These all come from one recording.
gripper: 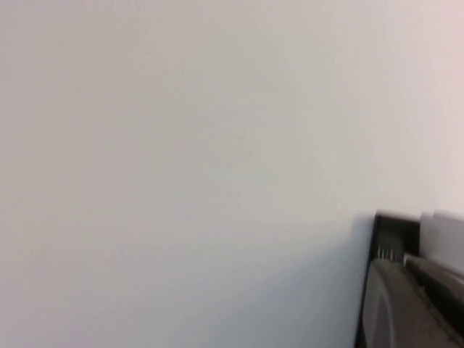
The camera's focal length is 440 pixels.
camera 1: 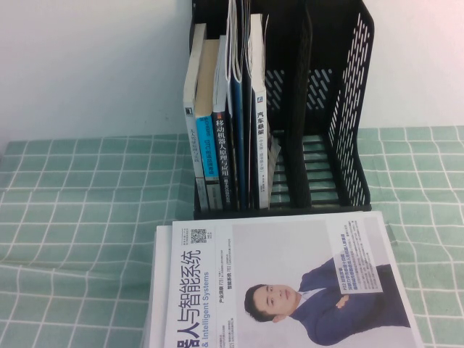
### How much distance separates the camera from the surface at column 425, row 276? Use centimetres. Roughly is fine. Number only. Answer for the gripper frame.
10

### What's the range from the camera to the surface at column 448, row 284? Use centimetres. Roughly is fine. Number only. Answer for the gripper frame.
10

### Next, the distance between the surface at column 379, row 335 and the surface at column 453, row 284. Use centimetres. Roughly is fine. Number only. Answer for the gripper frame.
2

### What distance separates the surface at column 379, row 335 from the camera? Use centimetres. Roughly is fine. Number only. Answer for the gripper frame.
10

